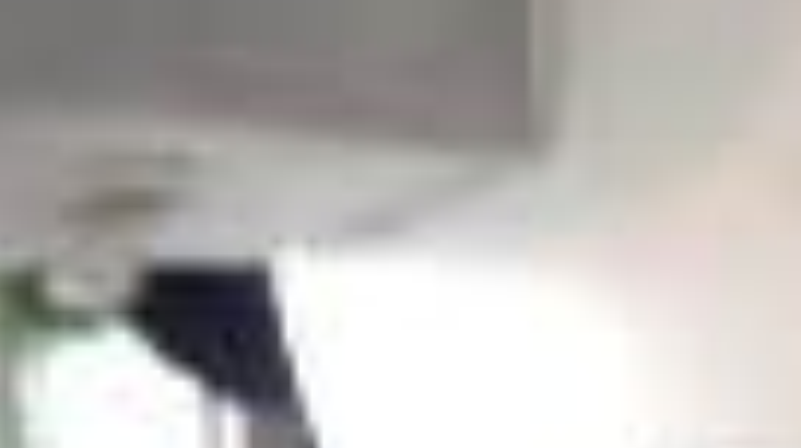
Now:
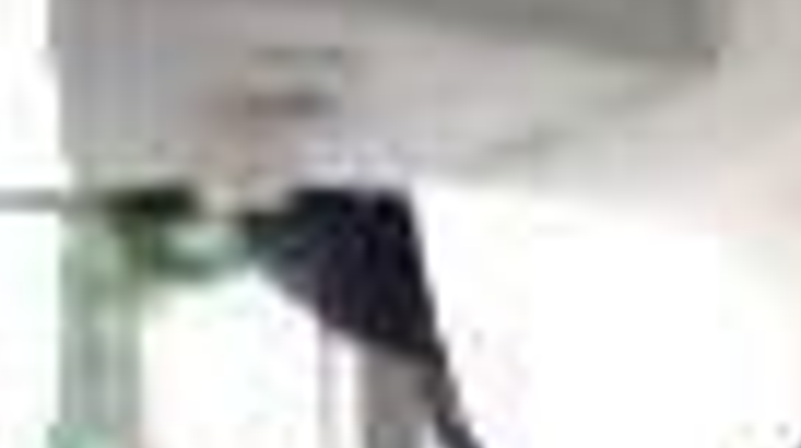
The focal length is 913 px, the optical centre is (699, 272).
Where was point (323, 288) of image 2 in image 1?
[198, 346]
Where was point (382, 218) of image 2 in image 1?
[243, 290]
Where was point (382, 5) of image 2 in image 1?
[213, 105]
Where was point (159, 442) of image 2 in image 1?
out of view
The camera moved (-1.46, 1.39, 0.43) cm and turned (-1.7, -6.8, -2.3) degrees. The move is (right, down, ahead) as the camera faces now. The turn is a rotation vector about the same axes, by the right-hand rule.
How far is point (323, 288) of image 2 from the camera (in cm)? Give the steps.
In image 1: (198, 346)
Lens distortion: too large to triangulate
Depth ≈ 81.3 cm
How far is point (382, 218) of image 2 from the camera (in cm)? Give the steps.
In image 1: (243, 290)
Lens distortion: too large to triangulate
Depth ≈ 83.4 cm
